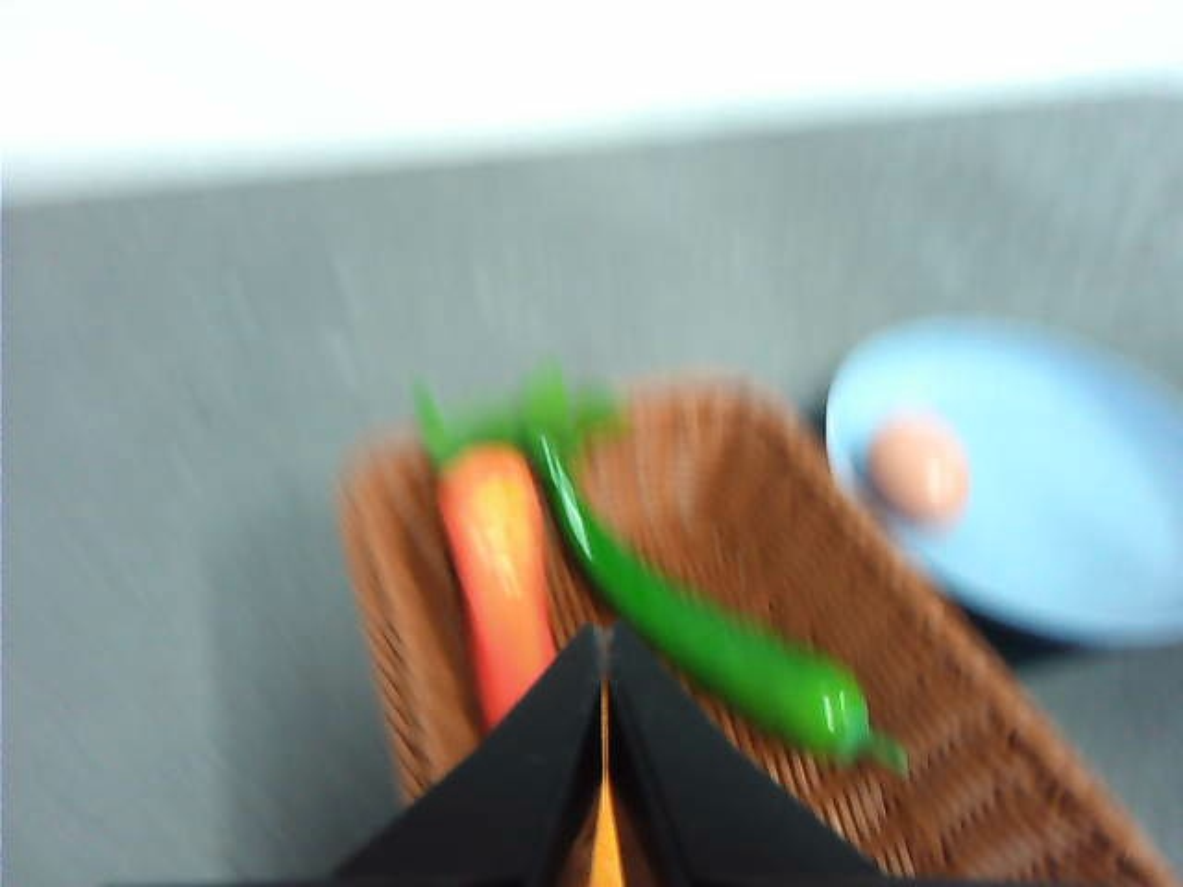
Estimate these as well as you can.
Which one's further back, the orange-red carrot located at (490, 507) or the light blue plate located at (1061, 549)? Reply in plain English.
Looking at the orange-red carrot located at (490, 507) and the light blue plate located at (1061, 549), the one further back is the light blue plate.
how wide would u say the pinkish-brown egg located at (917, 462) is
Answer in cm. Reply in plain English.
The pinkish-brown egg located at (917, 462) measures 4.5 centimeters across.
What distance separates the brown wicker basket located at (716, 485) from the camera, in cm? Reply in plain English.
Relative to the camera, the brown wicker basket located at (716, 485) sits at a depth of 39.2 centimeters.
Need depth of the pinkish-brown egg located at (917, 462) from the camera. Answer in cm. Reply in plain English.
The pinkish-brown egg located at (917, 462) sits 40.5 centimeters from the camera.
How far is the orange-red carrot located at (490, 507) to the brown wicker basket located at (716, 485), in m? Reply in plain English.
Going straight from the orange-red carrot located at (490, 507) to the brown wicker basket located at (716, 485) covers 0.124 meters.
